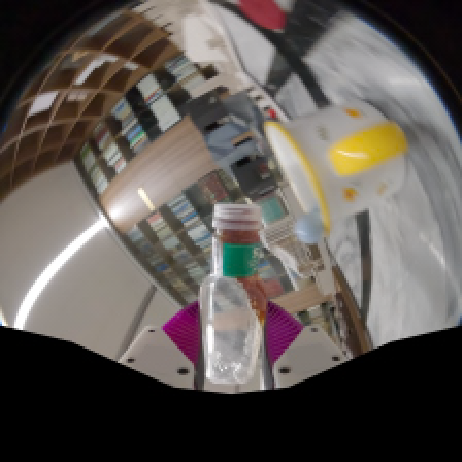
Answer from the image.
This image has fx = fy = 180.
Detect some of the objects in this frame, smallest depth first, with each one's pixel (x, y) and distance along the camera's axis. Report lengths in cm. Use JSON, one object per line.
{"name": "white yellow mug", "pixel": [339, 161], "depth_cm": 7.5}
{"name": "bookshelf", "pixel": [157, 102], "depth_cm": 164.8}
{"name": "book", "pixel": [161, 108], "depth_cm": 168.8}
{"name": "red object", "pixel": [273, 287], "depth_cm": 286.0}

